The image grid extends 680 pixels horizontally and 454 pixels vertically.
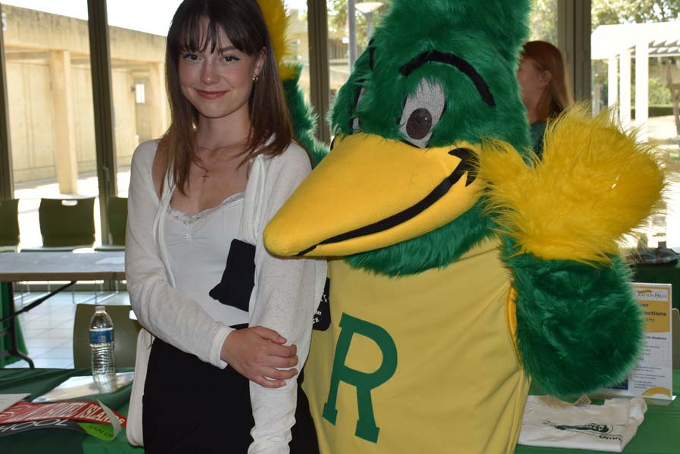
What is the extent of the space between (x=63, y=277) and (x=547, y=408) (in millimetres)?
2590

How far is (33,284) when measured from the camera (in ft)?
22.1

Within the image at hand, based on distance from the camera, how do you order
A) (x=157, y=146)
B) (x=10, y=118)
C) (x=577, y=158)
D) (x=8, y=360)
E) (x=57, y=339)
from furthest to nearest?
1. (x=10, y=118)
2. (x=57, y=339)
3. (x=8, y=360)
4. (x=157, y=146)
5. (x=577, y=158)

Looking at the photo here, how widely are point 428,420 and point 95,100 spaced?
6034mm

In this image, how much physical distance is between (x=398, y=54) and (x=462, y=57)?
0.09 meters

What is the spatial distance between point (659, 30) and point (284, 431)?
5.63 m

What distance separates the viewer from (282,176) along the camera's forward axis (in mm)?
1228

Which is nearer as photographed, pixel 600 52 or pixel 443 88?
pixel 443 88

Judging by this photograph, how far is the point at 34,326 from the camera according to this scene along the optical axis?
18.0 ft

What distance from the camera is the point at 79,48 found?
21.4 feet

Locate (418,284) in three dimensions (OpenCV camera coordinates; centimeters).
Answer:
(11, 8, 107)

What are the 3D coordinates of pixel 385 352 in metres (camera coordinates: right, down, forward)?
(0.07, 0.19, 1.11)

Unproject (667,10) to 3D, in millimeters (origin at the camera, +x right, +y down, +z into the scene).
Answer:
(2569, -1693, 5758)

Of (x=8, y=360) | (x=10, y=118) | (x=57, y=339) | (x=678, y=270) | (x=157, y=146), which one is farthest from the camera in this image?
(x=10, y=118)

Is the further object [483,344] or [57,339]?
[57,339]

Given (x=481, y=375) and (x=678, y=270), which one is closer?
(x=481, y=375)

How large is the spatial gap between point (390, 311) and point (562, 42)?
17.3 feet

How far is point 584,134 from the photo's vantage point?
92cm

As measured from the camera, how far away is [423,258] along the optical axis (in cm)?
103

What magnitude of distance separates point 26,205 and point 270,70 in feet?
20.7

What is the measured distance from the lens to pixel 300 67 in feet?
5.05

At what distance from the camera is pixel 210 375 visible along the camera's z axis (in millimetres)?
1217

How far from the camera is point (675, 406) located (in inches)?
66.3
